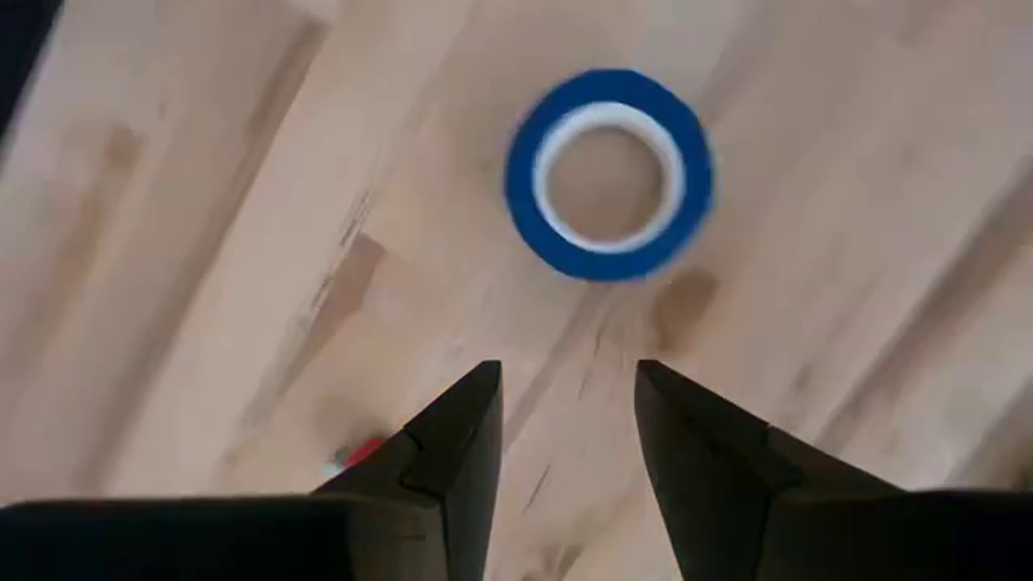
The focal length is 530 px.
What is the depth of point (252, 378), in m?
0.20
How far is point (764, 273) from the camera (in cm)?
17.5
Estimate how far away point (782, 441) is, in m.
0.07
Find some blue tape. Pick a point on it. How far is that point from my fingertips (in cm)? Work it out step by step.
Where the fingertips would meet: pixel (577, 382), depth ≈ 10.9 cm
Blue tape: pixel (625, 87), depth ≈ 16.3 cm
Forward = object depth − fingertip depth = 16.3 − 10.9 = 5.4 cm
Right of the fingertips ≈ 2.0 cm
Down from the fingertips ≈ -8.2 cm
Total distance = √(forward² + right² + down²) = √(5.4² + 2.0² + (-8.2)²) = 10.0 cm
